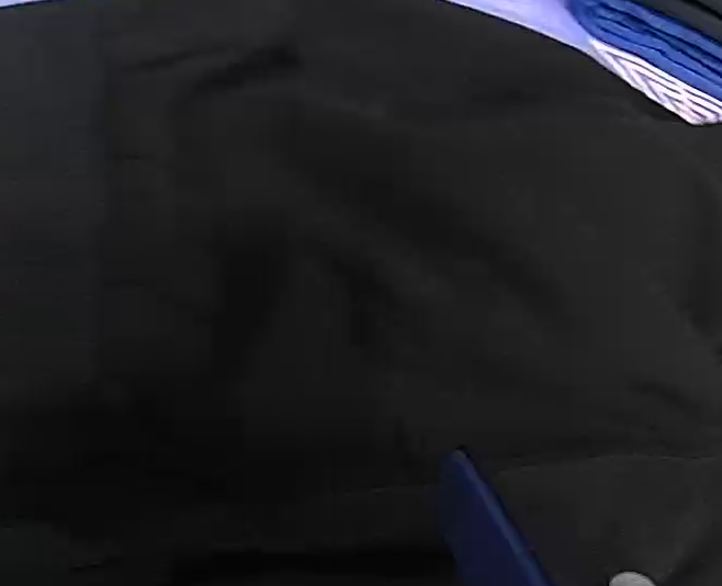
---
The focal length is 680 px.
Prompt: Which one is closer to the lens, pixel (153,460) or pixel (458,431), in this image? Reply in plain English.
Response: That would be pixel (153,460).

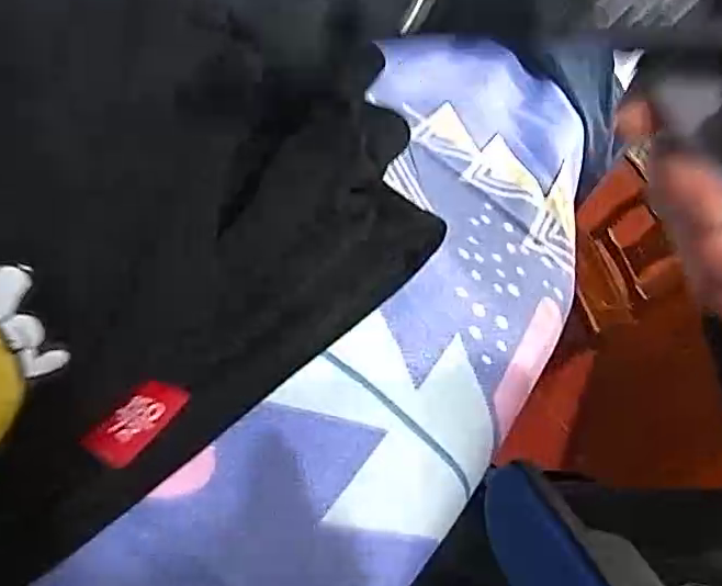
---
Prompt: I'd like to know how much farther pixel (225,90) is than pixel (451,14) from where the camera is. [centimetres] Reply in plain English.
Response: Roughly 5.5 centimetres.

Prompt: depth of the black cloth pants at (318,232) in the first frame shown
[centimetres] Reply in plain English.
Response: Roughly 16.5 centimetres from the viewpoint.

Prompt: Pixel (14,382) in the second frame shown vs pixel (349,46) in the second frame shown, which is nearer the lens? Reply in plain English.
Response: pixel (14,382) in the second frame shown

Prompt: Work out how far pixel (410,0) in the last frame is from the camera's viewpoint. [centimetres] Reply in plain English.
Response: That's 15.2 centimetres.

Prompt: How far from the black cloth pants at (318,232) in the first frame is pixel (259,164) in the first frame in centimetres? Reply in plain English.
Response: Straight line: 2.3 centimetres.

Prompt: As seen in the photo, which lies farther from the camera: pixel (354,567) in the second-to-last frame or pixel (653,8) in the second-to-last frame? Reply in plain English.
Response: The farther one is pixel (653,8) in the second-to-last frame.

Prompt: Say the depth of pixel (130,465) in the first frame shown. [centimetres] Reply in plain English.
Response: I'd estimate 13.6 centimetres.

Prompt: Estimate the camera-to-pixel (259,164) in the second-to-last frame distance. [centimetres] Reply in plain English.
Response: 16.5 centimetres, roughly.

